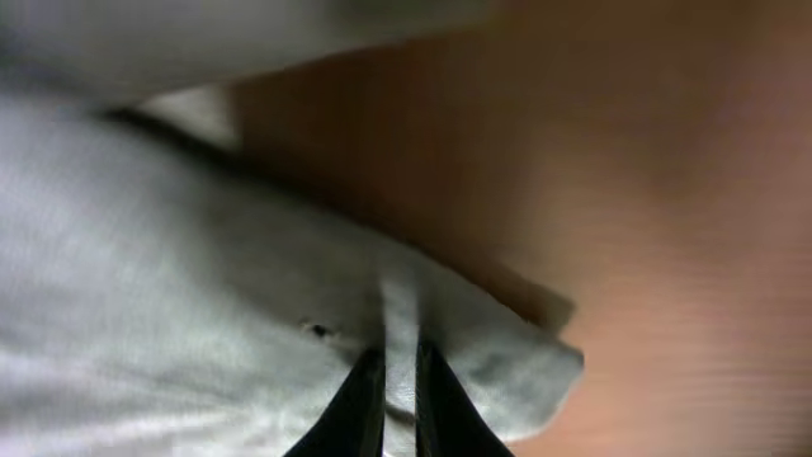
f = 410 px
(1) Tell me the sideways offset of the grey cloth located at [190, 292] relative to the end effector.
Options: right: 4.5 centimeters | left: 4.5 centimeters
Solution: left: 4.5 centimeters
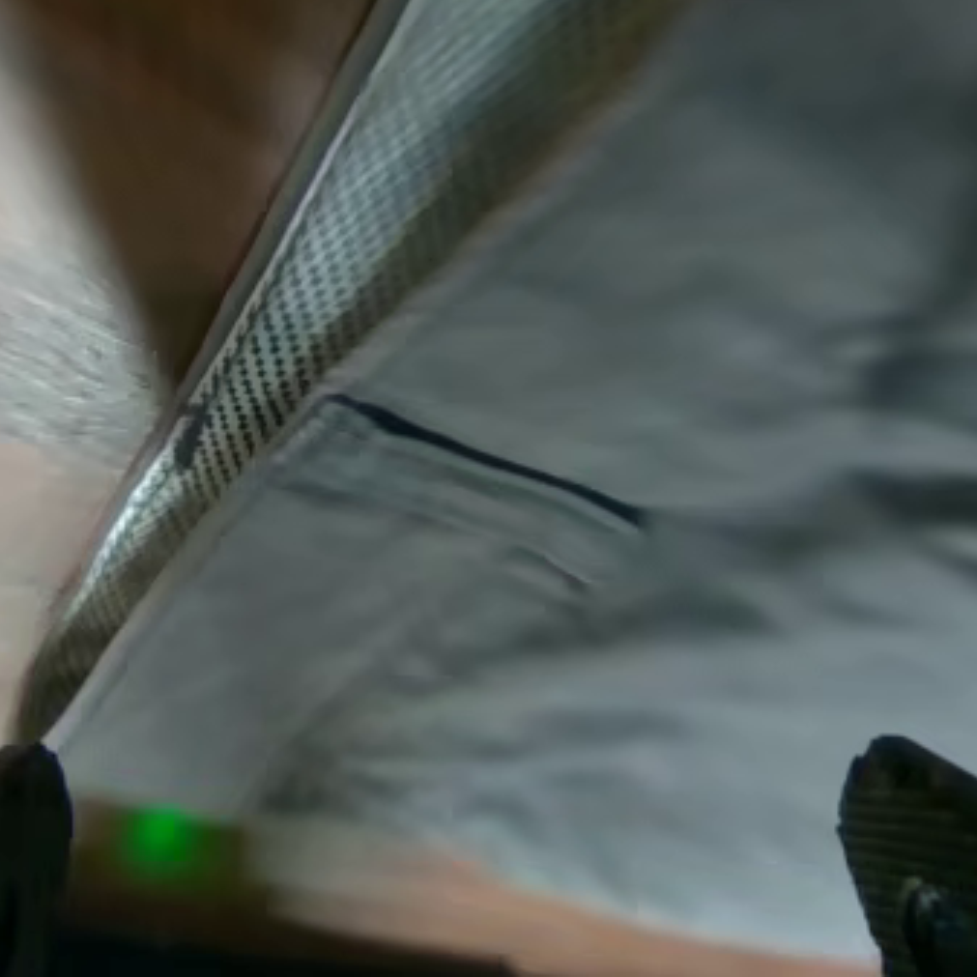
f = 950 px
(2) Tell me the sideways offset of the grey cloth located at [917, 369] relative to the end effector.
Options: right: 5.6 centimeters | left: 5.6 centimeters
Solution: right: 5.6 centimeters
